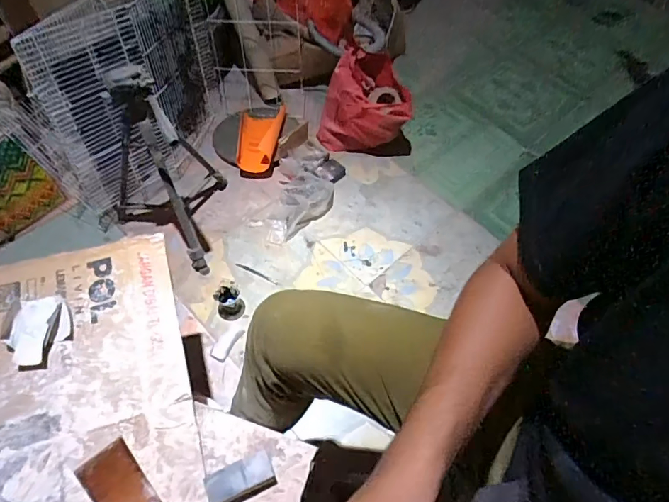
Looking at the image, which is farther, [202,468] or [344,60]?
[344,60]

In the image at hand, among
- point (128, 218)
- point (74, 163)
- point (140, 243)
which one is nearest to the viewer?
point (140, 243)

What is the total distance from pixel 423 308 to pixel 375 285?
14.3 centimetres

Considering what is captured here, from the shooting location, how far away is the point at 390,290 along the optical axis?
1.275m

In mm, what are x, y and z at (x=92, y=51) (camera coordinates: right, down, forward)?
(-542, -446, 1045)

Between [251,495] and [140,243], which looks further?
[140,243]

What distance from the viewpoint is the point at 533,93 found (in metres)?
1.630

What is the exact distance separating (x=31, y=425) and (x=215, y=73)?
1.173 metres

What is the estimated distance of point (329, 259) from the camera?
1327 millimetres

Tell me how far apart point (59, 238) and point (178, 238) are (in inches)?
15.76

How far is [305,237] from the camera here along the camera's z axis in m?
1.358

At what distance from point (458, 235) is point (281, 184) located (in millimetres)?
546

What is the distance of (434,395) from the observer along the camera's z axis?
1.138ft

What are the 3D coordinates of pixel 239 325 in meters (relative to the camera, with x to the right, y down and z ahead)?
(-0.245, 0.194, 1.209)

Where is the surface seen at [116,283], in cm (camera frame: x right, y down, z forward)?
(-36.4, 5.4, 78.0)

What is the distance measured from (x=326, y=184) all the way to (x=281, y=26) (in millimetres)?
502

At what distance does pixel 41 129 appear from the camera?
1.131 m

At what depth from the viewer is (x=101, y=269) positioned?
786mm

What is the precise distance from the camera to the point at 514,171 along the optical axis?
4.723ft

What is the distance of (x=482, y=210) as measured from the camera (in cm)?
137.4

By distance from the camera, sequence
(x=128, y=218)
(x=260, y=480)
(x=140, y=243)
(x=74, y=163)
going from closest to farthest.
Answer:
(x=260, y=480), (x=140, y=243), (x=74, y=163), (x=128, y=218)

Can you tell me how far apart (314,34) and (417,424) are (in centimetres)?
140.3

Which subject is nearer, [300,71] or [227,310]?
[227,310]
